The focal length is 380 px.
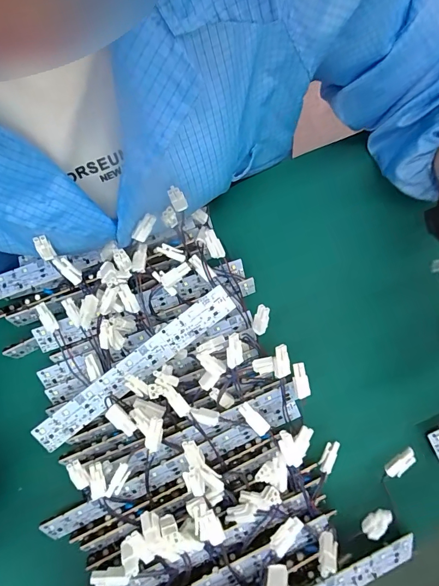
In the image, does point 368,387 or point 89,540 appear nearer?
point 89,540

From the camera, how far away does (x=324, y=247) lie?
46.7cm

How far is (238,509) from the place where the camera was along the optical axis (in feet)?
0.910

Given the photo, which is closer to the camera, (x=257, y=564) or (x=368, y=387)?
(x=257, y=564)

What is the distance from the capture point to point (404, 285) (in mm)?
395

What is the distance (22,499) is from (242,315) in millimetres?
250

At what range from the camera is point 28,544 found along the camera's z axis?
31.0cm

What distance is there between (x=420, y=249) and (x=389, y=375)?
0.135 metres

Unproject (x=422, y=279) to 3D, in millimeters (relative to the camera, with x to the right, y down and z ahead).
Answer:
(203, -14, 376)

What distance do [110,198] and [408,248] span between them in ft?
0.978

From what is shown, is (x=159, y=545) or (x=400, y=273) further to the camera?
(x=400, y=273)

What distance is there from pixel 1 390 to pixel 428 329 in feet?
1.378

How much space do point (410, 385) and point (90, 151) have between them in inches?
14.17

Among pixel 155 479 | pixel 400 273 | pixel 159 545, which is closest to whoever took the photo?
pixel 159 545

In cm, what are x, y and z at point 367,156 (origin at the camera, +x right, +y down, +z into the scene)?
(15.9, -14.6, 40.3)

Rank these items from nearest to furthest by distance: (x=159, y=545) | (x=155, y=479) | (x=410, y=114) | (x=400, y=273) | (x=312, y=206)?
(x=159, y=545) < (x=155, y=479) < (x=410, y=114) < (x=400, y=273) < (x=312, y=206)

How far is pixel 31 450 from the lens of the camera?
1.152 feet

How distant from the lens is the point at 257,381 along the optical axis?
328 millimetres

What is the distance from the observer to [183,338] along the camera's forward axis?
0.310m

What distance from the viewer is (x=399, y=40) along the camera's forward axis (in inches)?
11.14

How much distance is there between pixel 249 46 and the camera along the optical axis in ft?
0.794

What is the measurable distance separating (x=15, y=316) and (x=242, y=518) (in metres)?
0.250

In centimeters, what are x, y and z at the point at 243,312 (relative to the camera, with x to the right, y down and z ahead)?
(2.2, 1.8, 34.1)
